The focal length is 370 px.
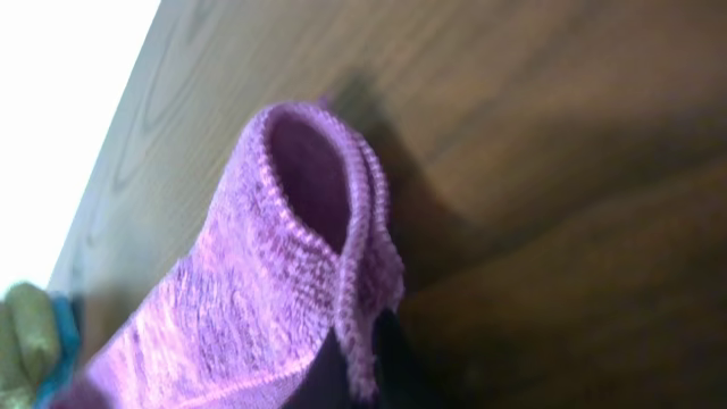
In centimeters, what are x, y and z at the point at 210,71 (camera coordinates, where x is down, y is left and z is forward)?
(-7.7, 8.7, 21.4)

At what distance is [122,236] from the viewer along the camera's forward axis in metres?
0.31

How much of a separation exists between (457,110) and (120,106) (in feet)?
1.34

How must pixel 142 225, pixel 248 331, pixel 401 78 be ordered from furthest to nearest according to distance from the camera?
pixel 142 225 > pixel 248 331 > pixel 401 78

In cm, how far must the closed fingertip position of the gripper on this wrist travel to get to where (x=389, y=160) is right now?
4.9

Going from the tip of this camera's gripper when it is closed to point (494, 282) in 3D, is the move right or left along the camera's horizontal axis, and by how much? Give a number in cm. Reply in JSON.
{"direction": "right", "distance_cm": 2.9}

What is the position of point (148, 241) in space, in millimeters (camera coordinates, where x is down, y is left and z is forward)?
(27, 148, 255)

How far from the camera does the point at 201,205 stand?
19.7 centimetres

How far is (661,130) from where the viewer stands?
0.06 meters

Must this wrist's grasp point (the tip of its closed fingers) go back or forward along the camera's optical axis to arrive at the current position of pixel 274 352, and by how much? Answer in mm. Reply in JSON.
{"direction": "forward", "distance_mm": 28}

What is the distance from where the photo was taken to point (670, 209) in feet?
0.20

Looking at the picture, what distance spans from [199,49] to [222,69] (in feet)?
0.15

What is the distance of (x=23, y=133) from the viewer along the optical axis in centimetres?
43.2

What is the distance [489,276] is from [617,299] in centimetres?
2.4

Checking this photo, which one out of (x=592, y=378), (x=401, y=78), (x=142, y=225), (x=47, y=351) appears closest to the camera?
(x=592, y=378)

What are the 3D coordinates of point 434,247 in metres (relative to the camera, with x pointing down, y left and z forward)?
(0.011, -0.018, 0.091)

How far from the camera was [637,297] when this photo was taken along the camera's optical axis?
2.43 inches

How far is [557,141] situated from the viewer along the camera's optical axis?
0.243 feet

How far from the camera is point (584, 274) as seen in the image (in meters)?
0.07

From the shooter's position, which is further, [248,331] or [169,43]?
[169,43]

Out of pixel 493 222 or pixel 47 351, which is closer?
pixel 493 222

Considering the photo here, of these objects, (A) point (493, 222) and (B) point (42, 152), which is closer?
(A) point (493, 222)

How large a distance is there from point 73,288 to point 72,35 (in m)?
0.28

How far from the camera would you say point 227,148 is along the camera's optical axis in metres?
0.18

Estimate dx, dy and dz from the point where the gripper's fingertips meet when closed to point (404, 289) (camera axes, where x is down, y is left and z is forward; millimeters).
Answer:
(-12, -12, 1)

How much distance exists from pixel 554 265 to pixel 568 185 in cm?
1.6

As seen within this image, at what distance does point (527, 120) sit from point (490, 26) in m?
0.03
